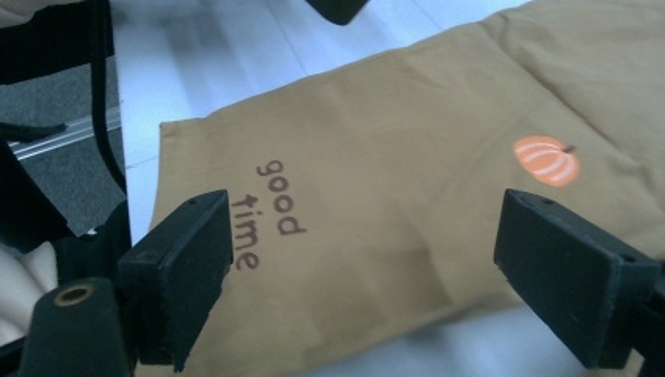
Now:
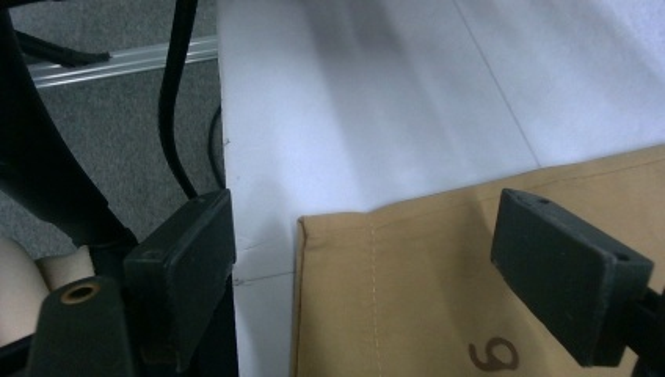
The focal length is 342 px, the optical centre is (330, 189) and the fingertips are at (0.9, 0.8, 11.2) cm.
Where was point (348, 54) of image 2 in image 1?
[194, 51]
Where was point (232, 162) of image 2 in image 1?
[125, 111]
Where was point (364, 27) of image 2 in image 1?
[204, 34]
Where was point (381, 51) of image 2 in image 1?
[215, 44]
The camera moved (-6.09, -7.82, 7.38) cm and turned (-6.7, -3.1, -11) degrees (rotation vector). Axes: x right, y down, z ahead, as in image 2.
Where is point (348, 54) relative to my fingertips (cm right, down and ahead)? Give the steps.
In image 1: (194, 51)
Lens distortion: small
With the camera's turn undone = (194, 51) rotated by (6.7, 3.1, 11) degrees = (241, -18)
Shift in x = 241 - 348 = -107 px
Pixels from centre = 241 - 330 = -89 px
Depth = (focal length * move right - pixels from centre * move ahead) / shift = (342 * (-6.09) - (-89) * 7.38) / (-107) = (-2082.78 - (-656.82)) / (-107) = -1425.96 / (-107) = 13.3 cm
Right of the camera = (x - centre x) * depth / focal length = (348 - 330) * 13.3 / 342 = 0.7 cm
Down from the camera = (y - centre y) * depth / focal length = (54 - 189) * 13.3 / 342 = -5.2 cm
Offset = (right, down, depth) - fingertips = (0.7, -5.2, 13.3) - (0.9, 0.8, 11.2) = (-0.2, -6.0, 2.1) cm
Between the fingers? no
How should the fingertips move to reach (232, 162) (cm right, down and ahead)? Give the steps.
In image 1: (125, 111)
Lens distortion: small
With the camera's turn undone = (125, 111) rotated by (6.7, 3.1, 11) degrees = (164, 34)
Shift in y = 34 - 162 = -128 px
Pixels from centre = 34 - 189 = -155 px
Depth = (focal length * move down - pixels from centre * move ahead) / shift = (342 * (-7.82) - (-155) * 7.38) / (-128) = (-2674.44 - (-1143.9)) / (-128) = -1530.54 / (-128) = 12.0 cm
Right of the camera = (x - centre x) * depth / focal length = (232 - 330) * 12.0 / 342 = -3.4 cm
Down from the camera = (y - centre y) * depth / focal length = (162 - 189) * 12.0 / 342 = -0.9 cm
Offset = (right, down, depth) - fingertips = (-3.4, -0.9, 12.0) - (0.9, 0.8, 11.2) = (-4.3, -1.7, 0.8) cm
Between the fingers? maybe
